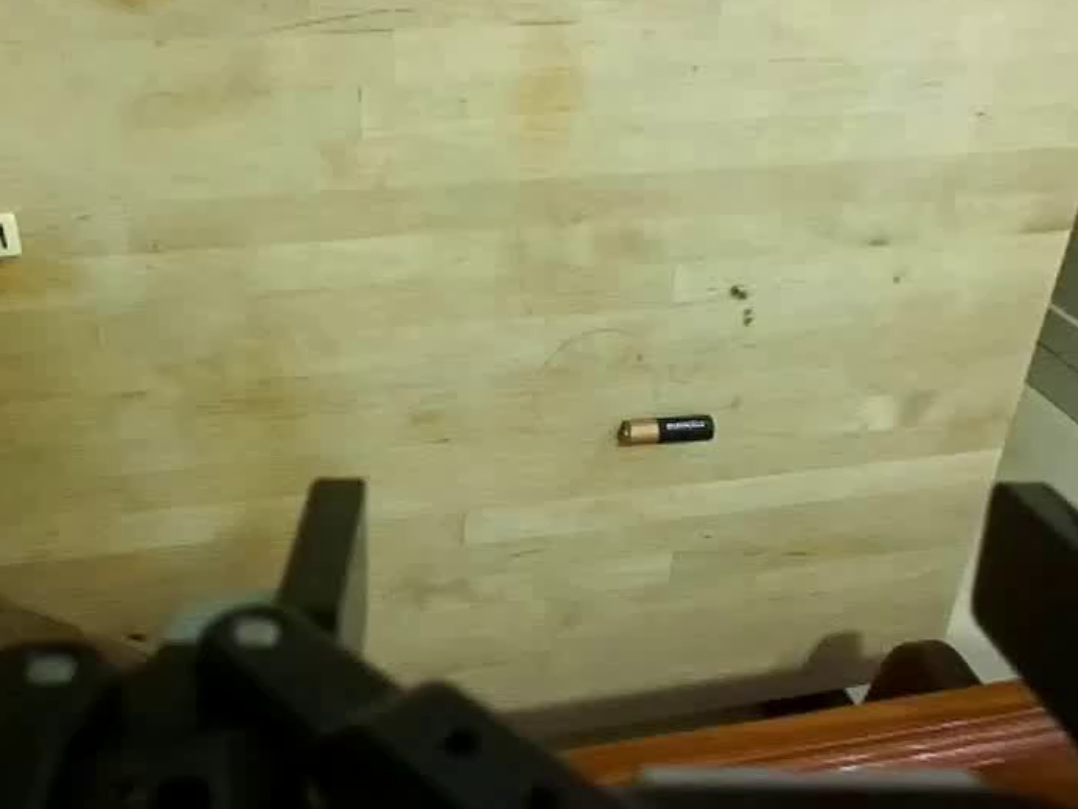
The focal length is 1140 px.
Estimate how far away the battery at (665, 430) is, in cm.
64.0
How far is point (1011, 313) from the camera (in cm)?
63.3
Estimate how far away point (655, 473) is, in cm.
63.6
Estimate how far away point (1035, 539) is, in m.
0.14
